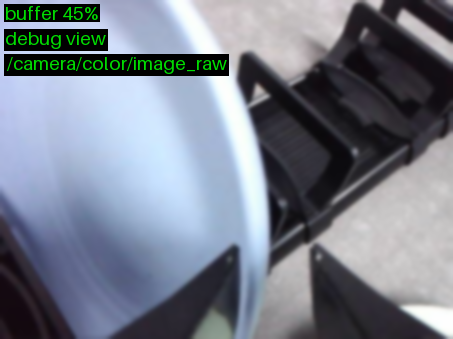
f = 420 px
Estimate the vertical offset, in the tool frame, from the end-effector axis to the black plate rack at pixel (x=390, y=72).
27 millimeters up.

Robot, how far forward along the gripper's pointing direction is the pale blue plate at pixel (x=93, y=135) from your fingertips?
About 76 millimeters.

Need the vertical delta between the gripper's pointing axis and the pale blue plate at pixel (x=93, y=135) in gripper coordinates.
19 millimeters up.

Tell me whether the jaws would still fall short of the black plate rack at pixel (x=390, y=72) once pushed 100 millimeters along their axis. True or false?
True.

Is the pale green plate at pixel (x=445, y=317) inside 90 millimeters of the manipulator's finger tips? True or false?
False.

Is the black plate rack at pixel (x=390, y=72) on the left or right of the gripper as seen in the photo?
Right.

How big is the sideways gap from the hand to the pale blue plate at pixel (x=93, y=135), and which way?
85 millimeters left.

